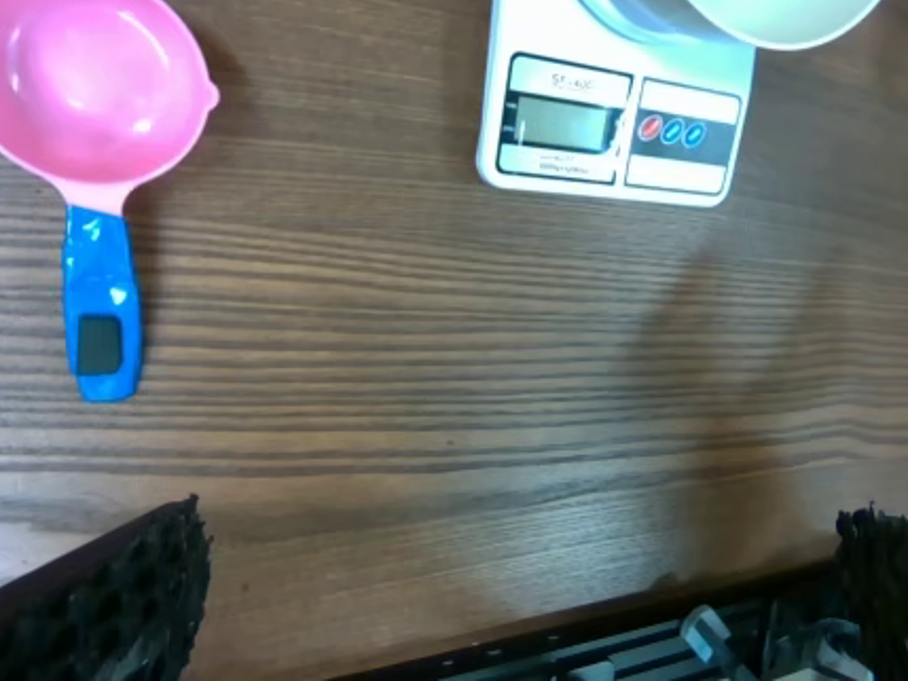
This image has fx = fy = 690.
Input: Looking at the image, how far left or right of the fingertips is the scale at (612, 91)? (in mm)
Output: Right by 35 mm
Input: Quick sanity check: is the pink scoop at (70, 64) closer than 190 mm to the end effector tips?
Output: No
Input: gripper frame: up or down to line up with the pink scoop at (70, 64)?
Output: Up
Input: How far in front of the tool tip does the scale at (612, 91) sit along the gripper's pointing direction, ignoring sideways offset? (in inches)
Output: Roughly 10.9 in
